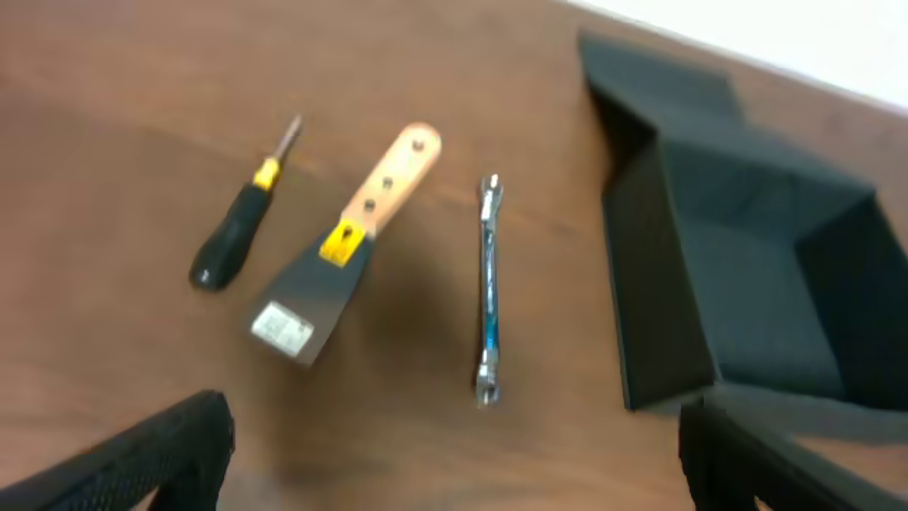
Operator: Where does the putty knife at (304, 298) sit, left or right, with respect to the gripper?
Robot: left
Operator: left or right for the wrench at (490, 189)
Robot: right
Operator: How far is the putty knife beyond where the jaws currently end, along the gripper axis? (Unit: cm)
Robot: about 16.4 centimetres
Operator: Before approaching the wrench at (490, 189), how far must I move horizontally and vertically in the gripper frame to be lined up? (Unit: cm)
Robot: right 2.5 centimetres, down 3.9 centimetres
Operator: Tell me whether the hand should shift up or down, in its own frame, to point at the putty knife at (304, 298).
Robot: down
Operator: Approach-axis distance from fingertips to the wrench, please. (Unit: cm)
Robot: about 27.4 centimetres
